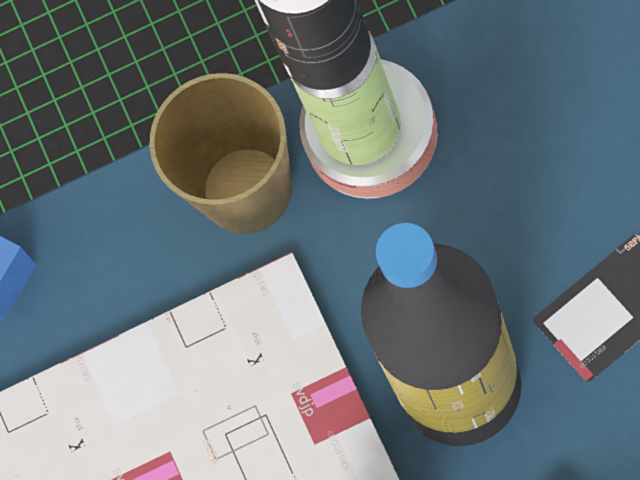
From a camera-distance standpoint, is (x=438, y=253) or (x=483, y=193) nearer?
(x=438, y=253)

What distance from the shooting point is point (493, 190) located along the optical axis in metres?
1.702

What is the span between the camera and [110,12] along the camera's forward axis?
2.681 meters

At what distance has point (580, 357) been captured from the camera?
5.452 ft

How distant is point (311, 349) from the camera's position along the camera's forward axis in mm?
1676

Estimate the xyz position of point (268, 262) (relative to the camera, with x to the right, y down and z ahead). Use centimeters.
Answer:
(-3.3, 1.4, 171.0)

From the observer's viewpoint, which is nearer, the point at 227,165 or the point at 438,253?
the point at 438,253

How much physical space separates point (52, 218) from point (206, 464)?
199 mm

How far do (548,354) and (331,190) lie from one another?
0.177 meters

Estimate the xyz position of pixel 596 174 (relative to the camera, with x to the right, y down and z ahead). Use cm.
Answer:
(17.5, -4.1, 169.5)

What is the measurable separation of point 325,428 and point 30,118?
1.069 m

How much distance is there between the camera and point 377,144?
1653 mm

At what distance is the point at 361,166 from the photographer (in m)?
1.682

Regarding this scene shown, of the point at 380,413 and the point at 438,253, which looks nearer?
the point at 438,253

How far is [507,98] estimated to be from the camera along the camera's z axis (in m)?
1.718

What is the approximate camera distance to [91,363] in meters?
1.694

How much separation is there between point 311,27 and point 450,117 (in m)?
0.279

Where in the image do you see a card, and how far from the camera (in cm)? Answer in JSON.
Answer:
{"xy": [598, 313], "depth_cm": 166.8}
